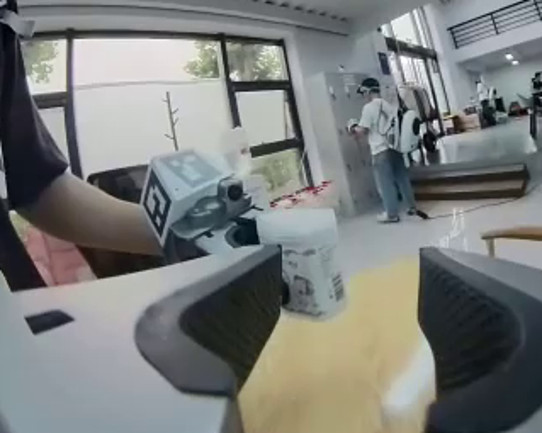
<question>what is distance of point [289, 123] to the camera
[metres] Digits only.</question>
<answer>3.45</answer>
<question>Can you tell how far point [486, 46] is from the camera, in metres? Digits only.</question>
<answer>3.31</answer>
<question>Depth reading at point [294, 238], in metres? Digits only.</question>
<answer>0.20</answer>
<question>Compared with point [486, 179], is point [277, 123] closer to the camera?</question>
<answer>no</answer>
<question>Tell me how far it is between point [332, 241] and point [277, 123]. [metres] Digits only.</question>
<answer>3.43</answer>
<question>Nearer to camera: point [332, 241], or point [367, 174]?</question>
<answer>point [332, 241]</answer>
